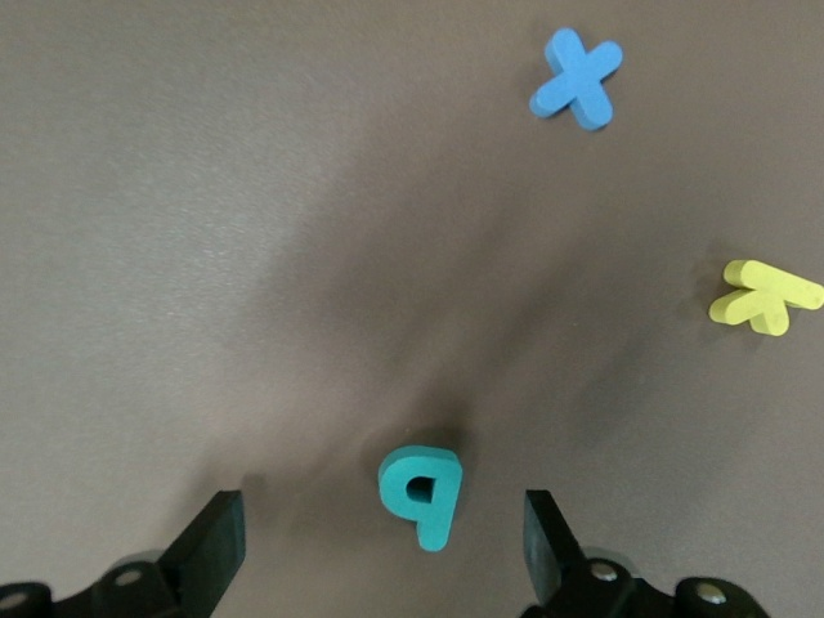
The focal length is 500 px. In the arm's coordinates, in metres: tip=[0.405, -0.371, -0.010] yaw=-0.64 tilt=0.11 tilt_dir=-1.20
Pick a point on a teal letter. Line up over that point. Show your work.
Teal letter: at (419, 477)
Spot straight below the gripper: (384, 503)
Error right in the picture ≈ 0.011 m
Error up in the picture ≈ 0.010 m
Picture right, in the arm's axes = (cos(yaw), sin(yaw)) = (cos(-0.64), sin(-0.64)) = (0.802, -0.597)
Picture up, in the arm's axes = (-sin(yaw), cos(yaw)) = (0.597, 0.802)
Move = error right × picture right + error up × picture up = 0.011 × (0.802, -0.597) + 0.010 × (0.597, 0.802) = (0.015, 0.001) m
Goal = tip + move = (0.405, -0.371) + (0.015, 0.001) = (0.420, -0.370) m
Distance to move = √(0.015² + 0.001²) = 0.015 m
Already lined up (within 0.02 m)? 0.015 < 0.02, so yes
